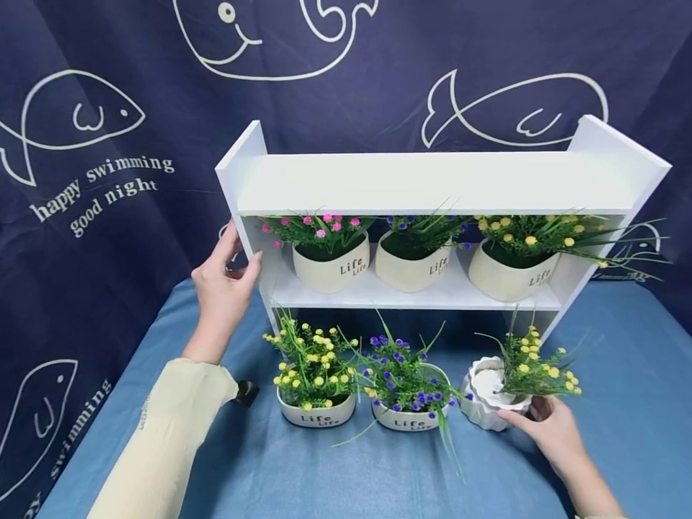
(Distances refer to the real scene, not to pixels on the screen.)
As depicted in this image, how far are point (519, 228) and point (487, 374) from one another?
260 mm

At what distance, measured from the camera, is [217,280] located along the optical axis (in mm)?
369

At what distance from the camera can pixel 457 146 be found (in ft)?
1.616

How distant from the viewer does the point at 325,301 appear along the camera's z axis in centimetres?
46.4

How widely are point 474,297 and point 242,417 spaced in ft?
1.316

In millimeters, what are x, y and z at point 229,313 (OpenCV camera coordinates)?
(-130, 67, 377)

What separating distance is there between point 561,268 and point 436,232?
191mm

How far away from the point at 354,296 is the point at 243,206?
204 millimetres

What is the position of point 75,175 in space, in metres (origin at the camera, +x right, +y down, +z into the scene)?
(-0.403, -0.139, 0.507)

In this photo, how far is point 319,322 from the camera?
64.5cm

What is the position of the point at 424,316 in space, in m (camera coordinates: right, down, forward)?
(0.143, 0.116, 0.617)

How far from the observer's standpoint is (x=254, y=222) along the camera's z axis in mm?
393

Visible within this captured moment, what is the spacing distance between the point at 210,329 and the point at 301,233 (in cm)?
15.7

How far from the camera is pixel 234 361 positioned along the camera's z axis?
23.76 inches

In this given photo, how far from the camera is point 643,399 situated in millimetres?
510

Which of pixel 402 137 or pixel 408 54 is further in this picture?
pixel 402 137

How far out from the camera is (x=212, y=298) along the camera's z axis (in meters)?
0.367

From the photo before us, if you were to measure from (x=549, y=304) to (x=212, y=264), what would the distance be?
430 mm

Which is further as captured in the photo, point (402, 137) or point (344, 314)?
point (344, 314)

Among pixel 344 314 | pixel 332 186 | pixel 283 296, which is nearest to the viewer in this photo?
pixel 332 186

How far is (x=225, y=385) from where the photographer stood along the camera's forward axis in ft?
1.191

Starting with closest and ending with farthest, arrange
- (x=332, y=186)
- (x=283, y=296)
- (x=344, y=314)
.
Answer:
(x=332, y=186) < (x=283, y=296) < (x=344, y=314)
